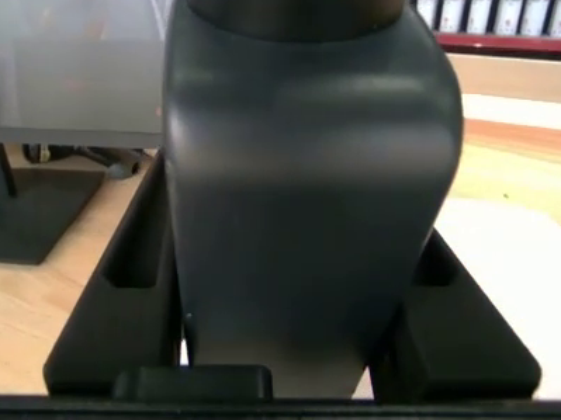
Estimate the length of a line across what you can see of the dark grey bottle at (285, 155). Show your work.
Physical size ≈ 3.5 cm
Endpoints: (166, 155), (459, 155)
Size in pixels = 459 - 166 = 293 px
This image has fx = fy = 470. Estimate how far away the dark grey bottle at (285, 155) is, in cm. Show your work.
Distance = focal length × physical size / size in pixels = 470 × 3.5 / 293 = 5.6 cm
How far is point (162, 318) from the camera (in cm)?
7.5
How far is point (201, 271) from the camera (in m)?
0.068
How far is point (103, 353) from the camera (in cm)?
6.9
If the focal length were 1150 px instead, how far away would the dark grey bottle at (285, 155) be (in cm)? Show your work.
Distance = focal length × physical size / size in pixels = 1150 × 3.5 / 293 = 13.7 cm
